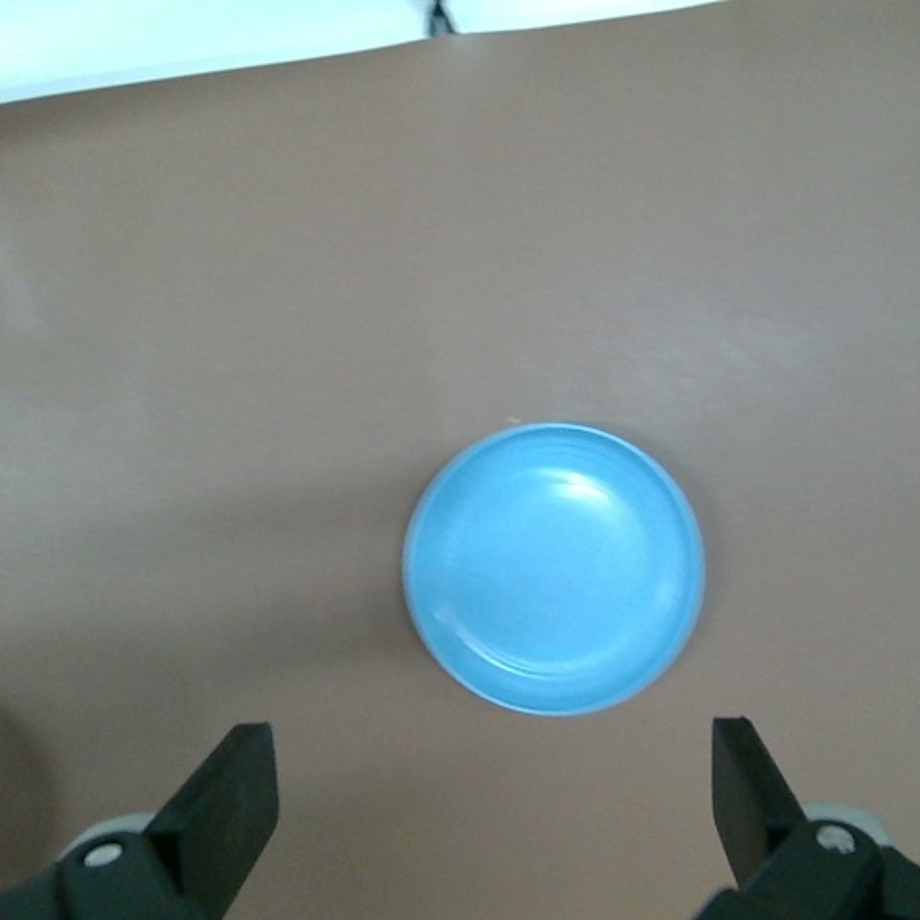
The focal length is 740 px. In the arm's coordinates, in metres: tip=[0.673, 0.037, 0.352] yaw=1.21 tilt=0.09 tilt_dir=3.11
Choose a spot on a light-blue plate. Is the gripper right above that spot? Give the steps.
Light-blue plate: pixel (552, 560)
Spot straight below the gripper: (538, 533)
Offset right in the picture ≈ 0.011 m
Offset up in the picture ≈ -0.020 m
Picture right, in the arm's axes = (cos(yaw), sin(yaw)) = (cos(1.21), sin(1.21)) = (0.353, 0.936)
Picture up, in the arm's axes = (-sin(yaw), cos(yaw)) = (-0.936, 0.353)
Move = offset right × picture right + offset up × picture up = 0.011 × (0.353, 0.936) + (-0.020) × (-0.936, 0.353) = (0.023, 0.003) m
Goal = tip + move = (0.673, 0.037) + (0.023, 0.003) = (0.696, 0.040) m
Length of the move = √(0.023² + 0.003²) = 0.023 m
Lined up (within 0.02 m)? 0.023 ≥ 0.02, so no
